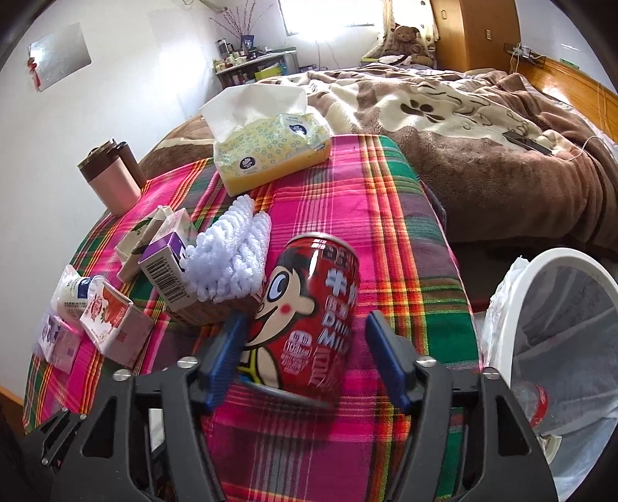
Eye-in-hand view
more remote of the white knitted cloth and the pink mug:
pink mug
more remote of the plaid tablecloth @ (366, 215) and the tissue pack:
tissue pack
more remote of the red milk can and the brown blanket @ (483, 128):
brown blanket
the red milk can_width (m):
0.047
